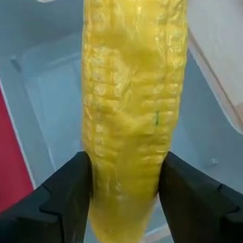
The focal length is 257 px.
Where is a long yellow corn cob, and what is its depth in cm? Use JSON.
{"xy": [135, 87], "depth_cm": 8.4}
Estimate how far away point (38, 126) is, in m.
0.218
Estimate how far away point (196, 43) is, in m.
0.257
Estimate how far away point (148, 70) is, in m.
0.082
